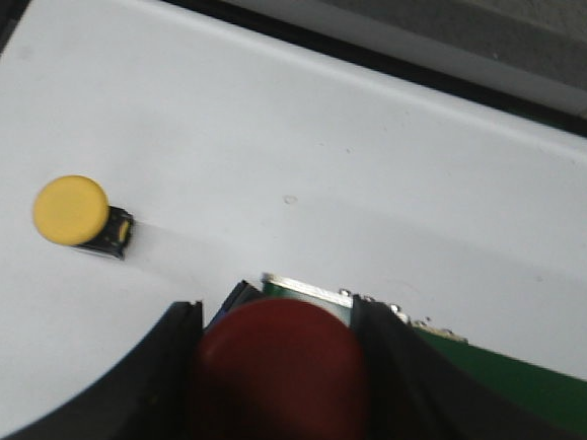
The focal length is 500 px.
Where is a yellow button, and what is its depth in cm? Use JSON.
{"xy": [72, 207], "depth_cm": 25.9}
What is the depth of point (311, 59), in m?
0.371
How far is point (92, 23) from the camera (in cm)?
36.7
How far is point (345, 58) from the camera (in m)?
0.374
